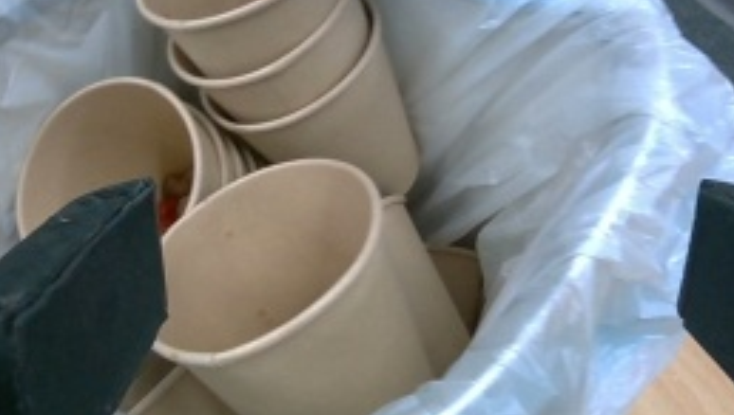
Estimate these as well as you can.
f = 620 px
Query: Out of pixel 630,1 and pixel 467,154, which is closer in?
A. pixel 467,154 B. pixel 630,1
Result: B.
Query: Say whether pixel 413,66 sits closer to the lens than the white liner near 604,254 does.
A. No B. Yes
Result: A.
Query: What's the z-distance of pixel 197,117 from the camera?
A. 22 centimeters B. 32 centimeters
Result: A.
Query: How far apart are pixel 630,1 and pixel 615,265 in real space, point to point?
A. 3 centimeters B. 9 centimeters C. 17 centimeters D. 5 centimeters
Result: B.
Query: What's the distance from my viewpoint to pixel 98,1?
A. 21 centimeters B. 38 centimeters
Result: A.
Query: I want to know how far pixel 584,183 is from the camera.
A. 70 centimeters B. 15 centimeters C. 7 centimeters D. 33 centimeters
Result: B.
